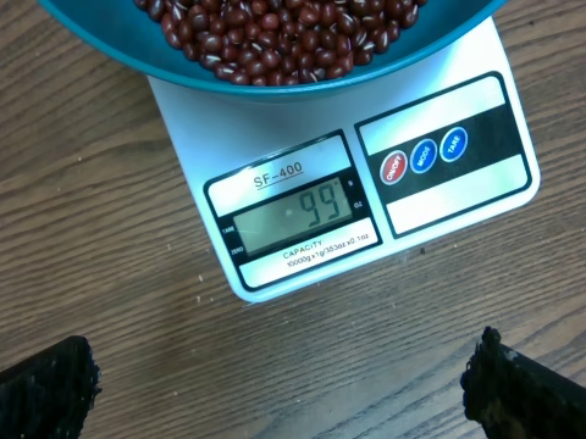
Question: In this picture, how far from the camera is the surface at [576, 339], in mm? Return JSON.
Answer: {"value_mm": 197}

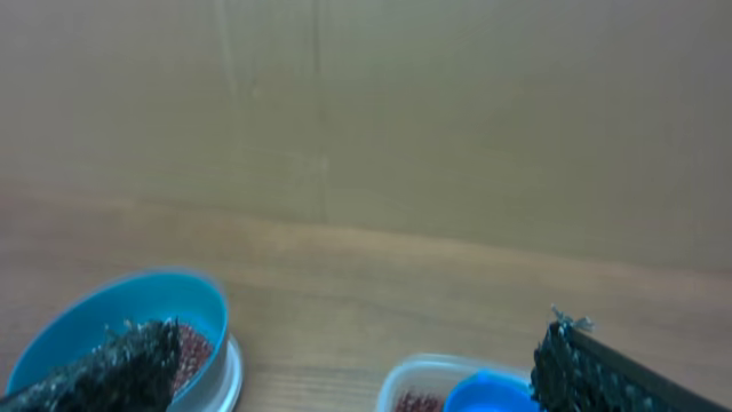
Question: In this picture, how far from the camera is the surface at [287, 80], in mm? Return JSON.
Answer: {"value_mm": 528}

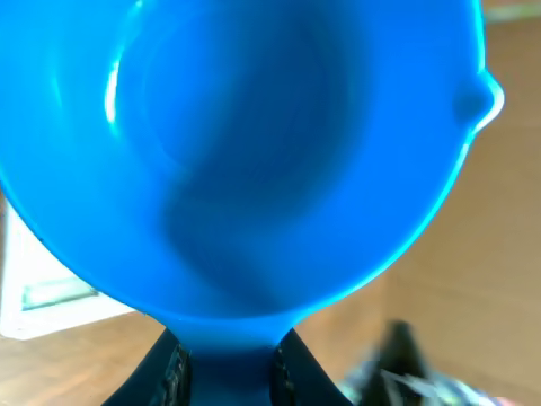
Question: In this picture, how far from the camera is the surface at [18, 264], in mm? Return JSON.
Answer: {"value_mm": 236}

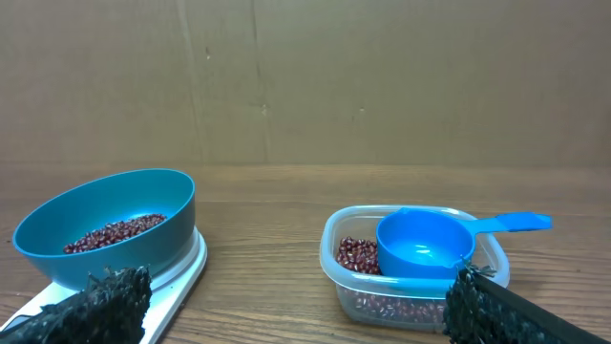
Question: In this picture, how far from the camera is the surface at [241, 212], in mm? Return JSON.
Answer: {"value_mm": 491}

